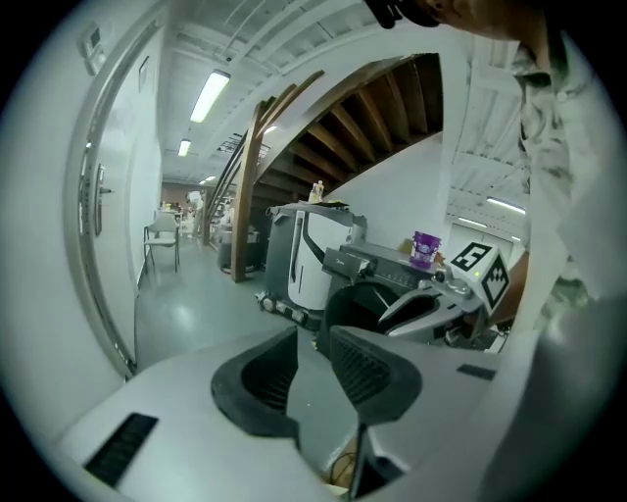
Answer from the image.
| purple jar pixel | (425,249) |
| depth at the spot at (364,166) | 2047 millimeters. |
